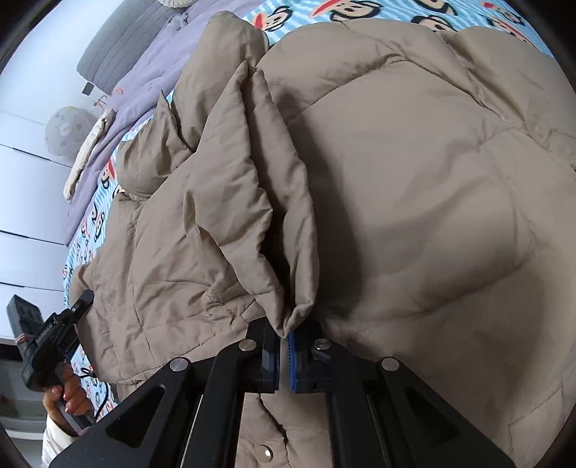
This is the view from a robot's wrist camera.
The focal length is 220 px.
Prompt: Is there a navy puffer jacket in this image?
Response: no

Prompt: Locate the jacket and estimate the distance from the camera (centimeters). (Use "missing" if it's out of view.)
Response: (413, 179), 7.9 centimeters

